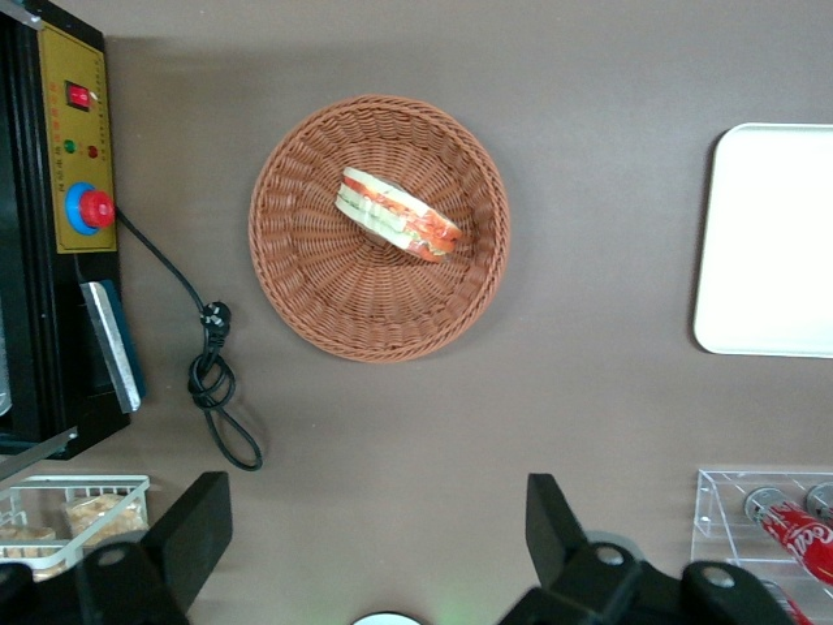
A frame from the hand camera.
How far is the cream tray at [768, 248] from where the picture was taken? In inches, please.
23.1 in
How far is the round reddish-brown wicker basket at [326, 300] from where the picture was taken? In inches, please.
24.2 in
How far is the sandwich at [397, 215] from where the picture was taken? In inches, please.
19.4 in
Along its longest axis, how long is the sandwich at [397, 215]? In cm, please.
14.5 cm
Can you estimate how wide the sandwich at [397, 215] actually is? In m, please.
0.049 m
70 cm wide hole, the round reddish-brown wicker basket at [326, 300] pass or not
yes
